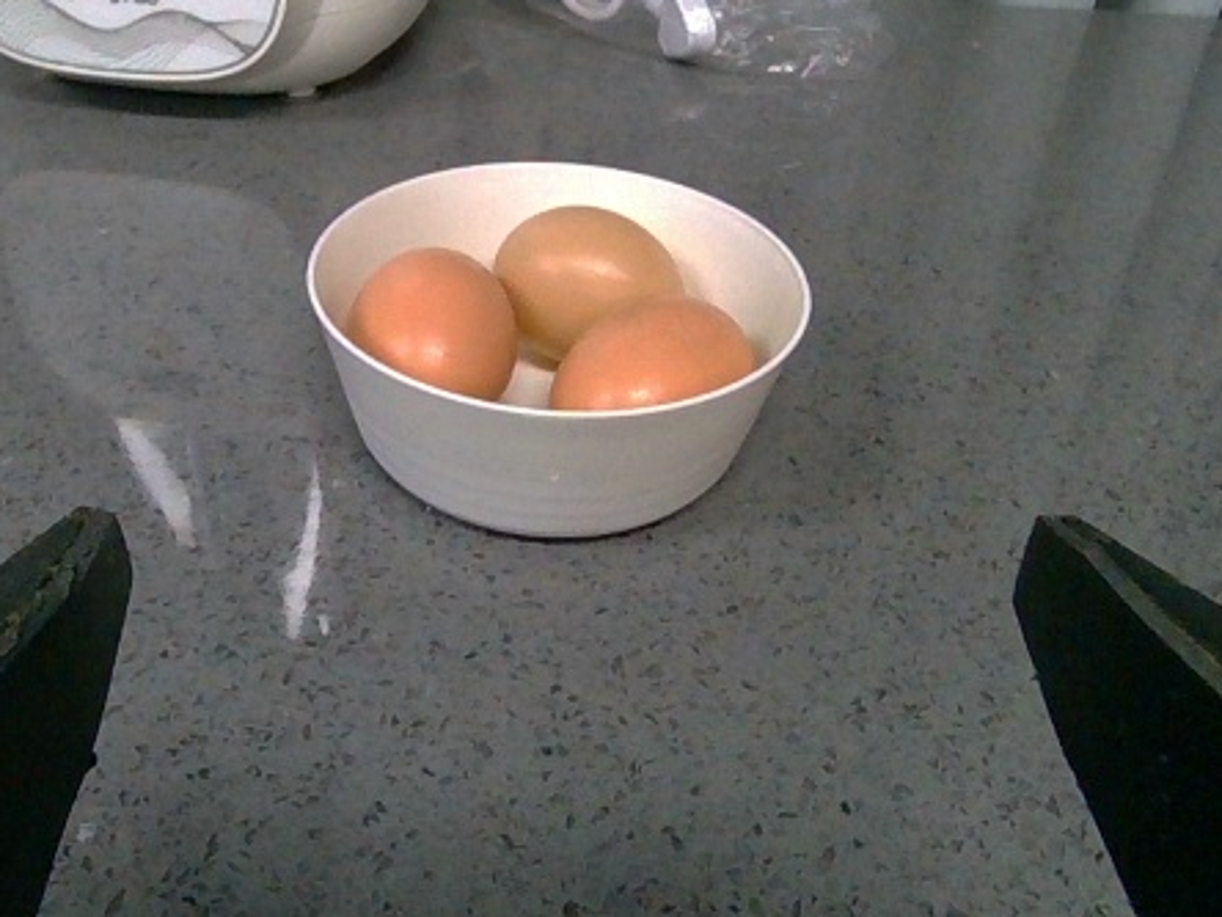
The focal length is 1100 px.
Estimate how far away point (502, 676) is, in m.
0.22
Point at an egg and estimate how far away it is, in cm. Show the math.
Position in the image: (436, 318)
Endpoints: (367, 280), (517, 355)
Apparent span = sqrt((517 - 367)**2 + (355 - 280)**2) = 168 px
Real span ~ 4.1 cm
Distance = focal length * real span / apparent span = 1100 * 4.1 / 168 = 26.8 cm
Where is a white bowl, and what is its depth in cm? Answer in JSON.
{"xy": [507, 464], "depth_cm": 22.7}
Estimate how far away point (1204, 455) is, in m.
0.28
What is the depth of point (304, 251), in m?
0.37
